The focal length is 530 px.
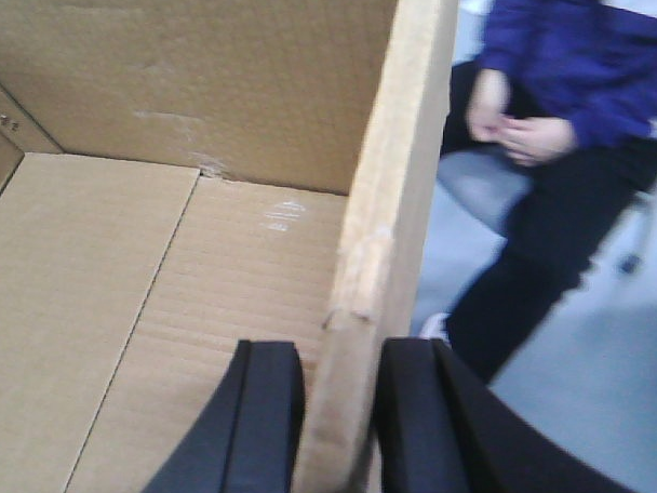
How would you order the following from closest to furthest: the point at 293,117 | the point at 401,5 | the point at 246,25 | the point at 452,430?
the point at 452,430
the point at 401,5
the point at 246,25
the point at 293,117

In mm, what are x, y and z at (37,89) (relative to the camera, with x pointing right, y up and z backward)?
(-178, 96, -328)

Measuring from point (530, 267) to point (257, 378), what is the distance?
0.842m

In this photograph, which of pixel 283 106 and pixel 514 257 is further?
pixel 514 257

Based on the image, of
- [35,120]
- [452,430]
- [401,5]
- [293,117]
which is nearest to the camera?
[452,430]

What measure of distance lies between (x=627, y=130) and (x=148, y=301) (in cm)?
81.4

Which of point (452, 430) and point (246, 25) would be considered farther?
point (246, 25)

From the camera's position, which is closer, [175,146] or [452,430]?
[452,430]

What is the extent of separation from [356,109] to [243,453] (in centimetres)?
23.0

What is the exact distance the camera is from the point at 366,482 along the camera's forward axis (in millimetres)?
105

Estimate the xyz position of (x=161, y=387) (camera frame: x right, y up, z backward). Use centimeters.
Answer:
(-9.1, -7.7, -29.6)

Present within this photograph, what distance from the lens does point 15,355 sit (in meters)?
0.322

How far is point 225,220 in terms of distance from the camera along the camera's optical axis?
34.6 centimetres

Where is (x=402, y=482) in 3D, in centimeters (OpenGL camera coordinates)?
(1.0, -3.3, -7.5)

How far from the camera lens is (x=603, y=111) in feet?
2.798

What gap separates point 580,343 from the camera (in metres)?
1.025

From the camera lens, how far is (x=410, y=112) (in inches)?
4.44

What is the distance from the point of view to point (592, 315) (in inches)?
41.29

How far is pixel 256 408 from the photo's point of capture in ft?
0.279

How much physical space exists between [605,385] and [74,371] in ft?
3.125

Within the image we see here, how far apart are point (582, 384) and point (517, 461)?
105.3cm

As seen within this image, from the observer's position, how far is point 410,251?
0.486 feet

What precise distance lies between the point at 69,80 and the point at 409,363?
0.288m
